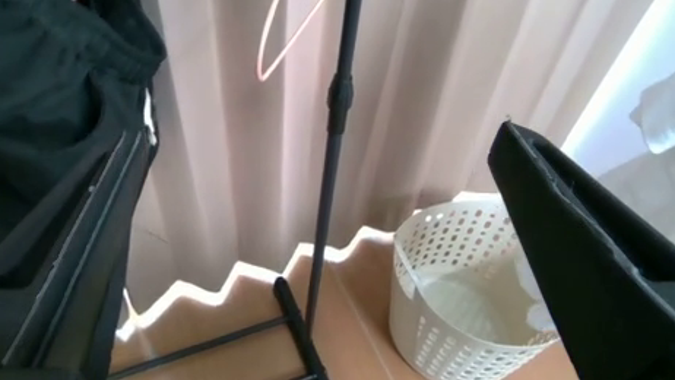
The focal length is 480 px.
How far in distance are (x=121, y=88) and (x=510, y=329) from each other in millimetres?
1168

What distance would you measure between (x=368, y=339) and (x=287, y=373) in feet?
0.779

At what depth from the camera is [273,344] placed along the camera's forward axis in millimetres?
1270

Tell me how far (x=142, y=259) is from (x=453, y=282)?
857mm

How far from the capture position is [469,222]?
1297mm

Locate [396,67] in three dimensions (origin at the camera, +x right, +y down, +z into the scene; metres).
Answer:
(0.125, -0.264, 1.041)

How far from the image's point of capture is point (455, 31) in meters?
1.021

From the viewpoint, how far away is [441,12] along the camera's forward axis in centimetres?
97.4

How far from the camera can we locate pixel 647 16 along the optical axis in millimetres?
1290

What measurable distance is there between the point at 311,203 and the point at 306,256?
226mm

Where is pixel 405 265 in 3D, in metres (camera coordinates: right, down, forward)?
(0.141, 0.157, 1.052)

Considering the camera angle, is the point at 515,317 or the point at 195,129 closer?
the point at 195,129

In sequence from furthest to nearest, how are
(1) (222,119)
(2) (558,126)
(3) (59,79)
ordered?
(2) (558,126) > (1) (222,119) > (3) (59,79)

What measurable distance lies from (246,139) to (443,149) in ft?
1.894

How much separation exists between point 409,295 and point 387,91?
448 millimetres

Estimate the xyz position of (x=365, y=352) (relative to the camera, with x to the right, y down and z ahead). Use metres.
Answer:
(0.070, 0.422, 1.292)

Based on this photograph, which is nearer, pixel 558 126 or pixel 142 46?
pixel 142 46

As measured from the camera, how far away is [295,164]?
3.728ft

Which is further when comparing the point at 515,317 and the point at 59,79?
the point at 515,317

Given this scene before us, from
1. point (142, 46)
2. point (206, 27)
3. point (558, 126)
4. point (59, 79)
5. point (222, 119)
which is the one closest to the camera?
point (59, 79)

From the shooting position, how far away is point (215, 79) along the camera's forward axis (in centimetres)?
88.1

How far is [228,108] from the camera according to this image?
0.953 metres

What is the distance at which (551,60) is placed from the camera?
4.114 feet
